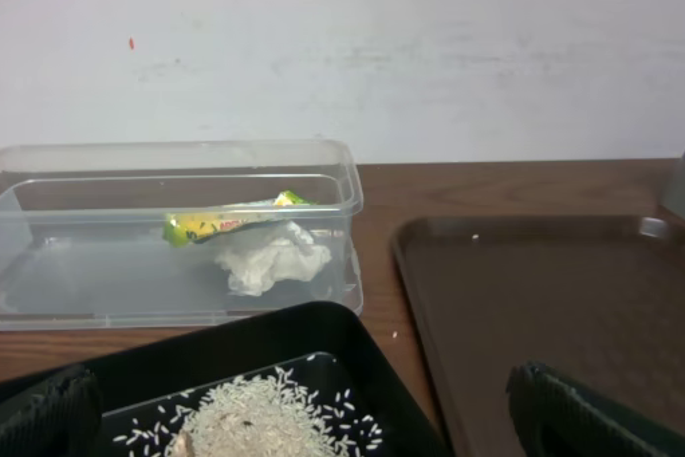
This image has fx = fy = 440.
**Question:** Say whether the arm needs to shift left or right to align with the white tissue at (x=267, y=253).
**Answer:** left

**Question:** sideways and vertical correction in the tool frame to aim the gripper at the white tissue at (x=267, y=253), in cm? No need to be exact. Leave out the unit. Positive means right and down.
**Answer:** -3, 9

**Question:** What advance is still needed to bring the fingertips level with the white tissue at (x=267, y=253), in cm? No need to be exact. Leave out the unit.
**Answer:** 22

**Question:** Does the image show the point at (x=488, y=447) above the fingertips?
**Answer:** no

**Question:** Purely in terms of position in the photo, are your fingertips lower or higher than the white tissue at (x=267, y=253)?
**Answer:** lower

